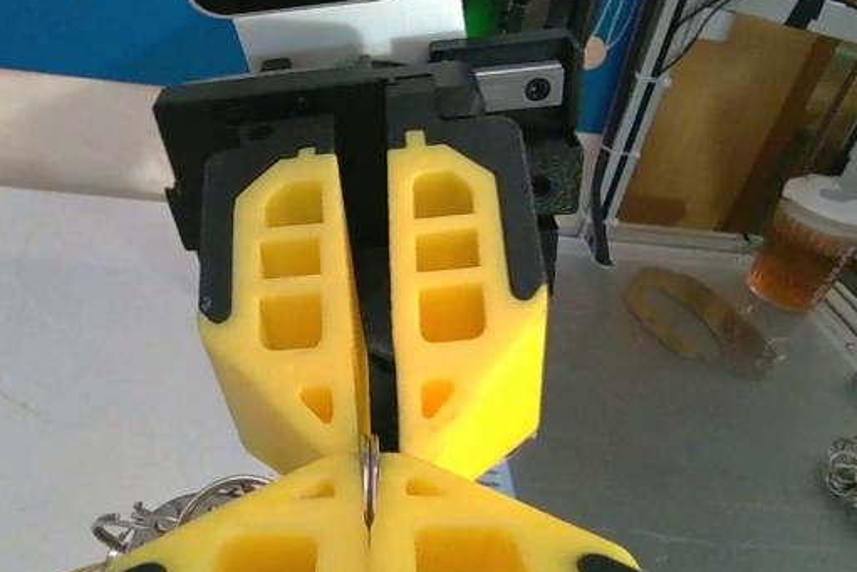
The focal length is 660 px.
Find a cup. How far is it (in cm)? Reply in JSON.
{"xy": [824, 218], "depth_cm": 64.2}
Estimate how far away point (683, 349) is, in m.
0.63
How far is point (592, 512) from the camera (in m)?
0.47
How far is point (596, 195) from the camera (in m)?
0.74
